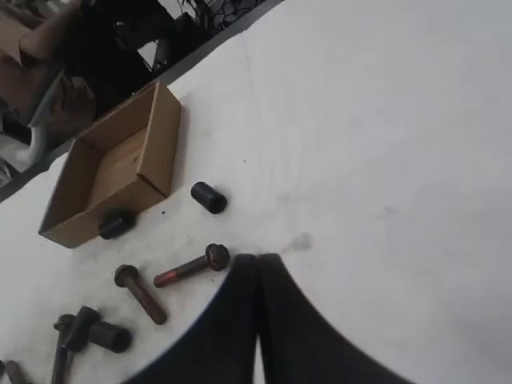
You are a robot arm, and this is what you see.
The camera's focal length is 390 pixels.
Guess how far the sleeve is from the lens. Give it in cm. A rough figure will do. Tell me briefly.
Looks like 32 cm.

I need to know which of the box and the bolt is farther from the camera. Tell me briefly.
The box is further.

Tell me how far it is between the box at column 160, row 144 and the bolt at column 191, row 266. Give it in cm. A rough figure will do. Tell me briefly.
My estimate is 15 cm.

